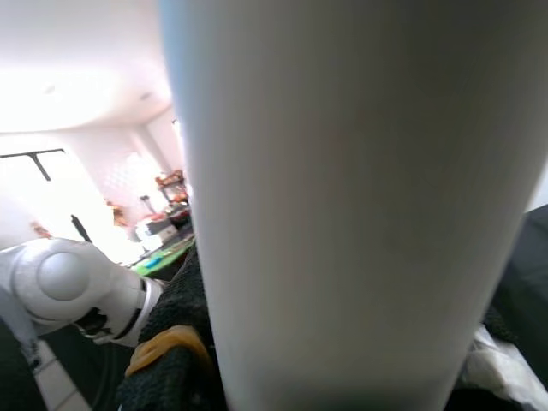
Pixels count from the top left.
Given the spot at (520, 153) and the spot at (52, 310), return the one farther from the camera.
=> spot at (52, 310)
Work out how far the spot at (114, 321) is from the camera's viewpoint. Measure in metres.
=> 0.298
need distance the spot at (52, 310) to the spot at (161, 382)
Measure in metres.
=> 0.250
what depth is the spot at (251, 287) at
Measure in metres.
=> 0.055
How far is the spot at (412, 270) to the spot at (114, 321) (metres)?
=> 0.308
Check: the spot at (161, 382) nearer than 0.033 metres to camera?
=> no
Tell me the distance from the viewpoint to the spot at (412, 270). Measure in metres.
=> 0.049
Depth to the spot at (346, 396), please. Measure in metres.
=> 0.061
